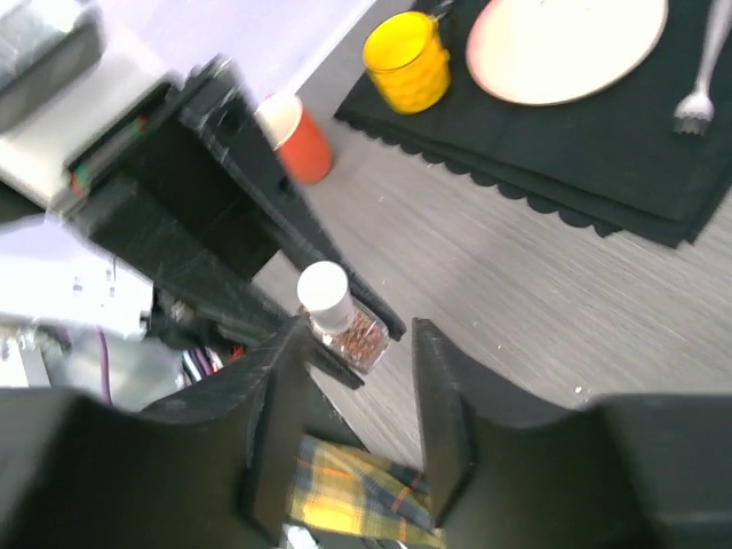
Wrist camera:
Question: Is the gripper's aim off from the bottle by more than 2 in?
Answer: No.

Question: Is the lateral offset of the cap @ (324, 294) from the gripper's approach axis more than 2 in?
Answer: No.

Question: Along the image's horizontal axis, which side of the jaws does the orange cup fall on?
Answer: Left.

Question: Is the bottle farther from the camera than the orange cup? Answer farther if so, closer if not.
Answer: Closer.

